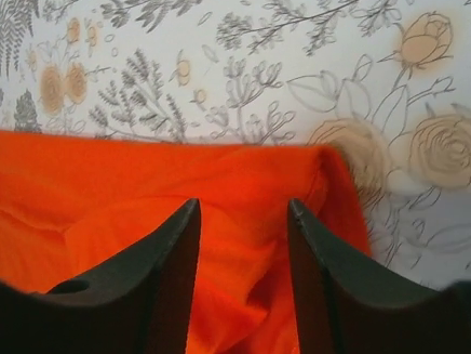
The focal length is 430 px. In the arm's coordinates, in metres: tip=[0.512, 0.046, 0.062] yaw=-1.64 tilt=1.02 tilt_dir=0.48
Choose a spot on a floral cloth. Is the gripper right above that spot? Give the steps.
Floral cloth: at (405, 28)
Spot straight below the gripper: (298, 196)
Offset right in the image ≈ 0.039 m
Offset up in the image ≈ 0.064 m
Image right, in the arm's axes = (cos(yaw), sin(yaw)) = (cos(-1.64), sin(-1.64)) = (-0.069, -0.998)
Image up, in the arm's axes = (-sin(yaw), cos(yaw)) = (0.998, -0.069)
Move = offset right × image right + offset up × image up = 0.039 × (-0.069, -0.998) + 0.064 × (0.998, -0.069) = (0.061, -0.043) m
Target = tip + move = (0.512, 0.046) + (0.061, -0.043) = (0.573, 0.003) m
Distance to move = √(0.061² + (-0.043)²) = 0.075 m
Lined up (within 0.02 m)? 0.075 ≥ 0.02, so no
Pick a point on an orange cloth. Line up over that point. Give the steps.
Orange cloth: at (36, 208)
Spot straight below the gripper: (298, 196)
Offset right in the image ≈ -0.268 m
Offset up in the image ≈ -0.039 m
Image right, in the arm's axes = (cos(yaw), sin(yaw)) = (cos(-1.64), sin(-1.64)) = (-0.069, -0.998)
Image up, in the arm's axes = (-sin(yaw), cos(yaw)) = (0.998, -0.069)
Move = offset right × image right + offset up × image up = -0.268 × (-0.069, -0.998) + (-0.039) × (0.998, -0.069) = (-0.020, 0.270) m
Target = tip + move = (0.512, 0.046) + (-0.020, 0.270) = (0.492, 0.316) m
Distance to move = √((-0.020)² + 0.270²) = 0.271 m
Lined up to begin with (within 0.02 m)? 0.271 ≥ 0.02, so no
